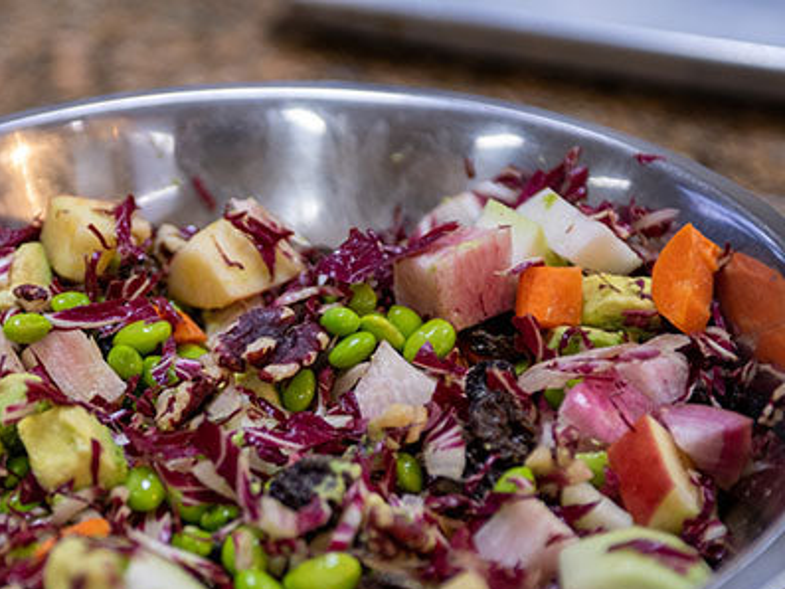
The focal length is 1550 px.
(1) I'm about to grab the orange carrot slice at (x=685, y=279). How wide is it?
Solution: About 1.2 centimetres
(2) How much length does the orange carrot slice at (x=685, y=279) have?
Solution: About 2.1 centimetres
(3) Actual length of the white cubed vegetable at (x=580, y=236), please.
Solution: About 2.7 centimetres
